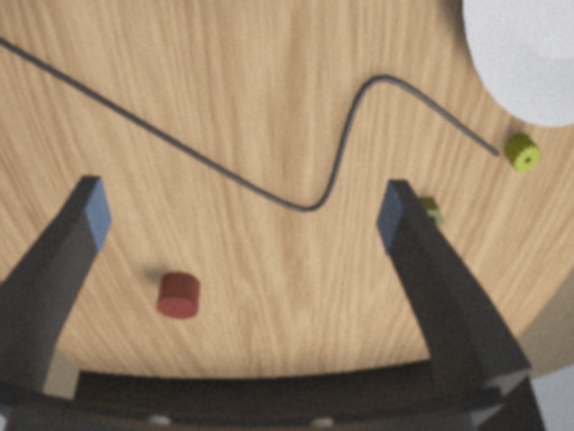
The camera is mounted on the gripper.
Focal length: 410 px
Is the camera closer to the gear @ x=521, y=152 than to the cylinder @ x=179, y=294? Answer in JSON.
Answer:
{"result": true}
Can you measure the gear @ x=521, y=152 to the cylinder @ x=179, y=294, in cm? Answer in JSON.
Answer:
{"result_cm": 32.2}
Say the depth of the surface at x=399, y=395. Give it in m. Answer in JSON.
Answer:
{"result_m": 0.596}
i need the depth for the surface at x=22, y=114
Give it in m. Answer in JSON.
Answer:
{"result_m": 0.248}
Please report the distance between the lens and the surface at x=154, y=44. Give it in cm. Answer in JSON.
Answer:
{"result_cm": 22.3}
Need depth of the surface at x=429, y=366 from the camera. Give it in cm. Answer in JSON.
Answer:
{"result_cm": 62.6}
